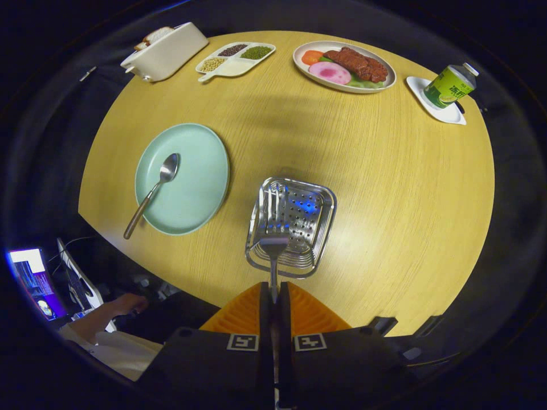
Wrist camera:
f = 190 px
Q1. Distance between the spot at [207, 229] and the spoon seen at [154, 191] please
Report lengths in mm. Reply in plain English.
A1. Going straight from the spot at [207, 229] to the spoon seen at [154, 191] covers 138 millimeters.

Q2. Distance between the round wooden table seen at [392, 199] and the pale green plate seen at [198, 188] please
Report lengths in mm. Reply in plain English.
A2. Going straight from the round wooden table seen at [392, 199] to the pale green plate seen at [198, 188] covers 314 millimeters.

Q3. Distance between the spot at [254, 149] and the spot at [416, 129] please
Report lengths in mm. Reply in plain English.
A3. Going straight from the spot at [254, 149] to the spot at [416, 129] covers 298 millimeters.

